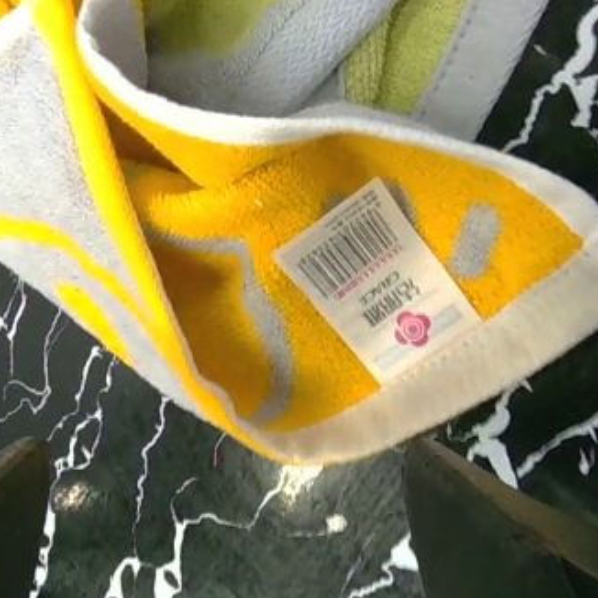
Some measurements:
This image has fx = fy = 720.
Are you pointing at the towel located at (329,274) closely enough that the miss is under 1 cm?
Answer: No.
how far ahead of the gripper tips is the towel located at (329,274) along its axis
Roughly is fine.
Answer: ~0.05 m.
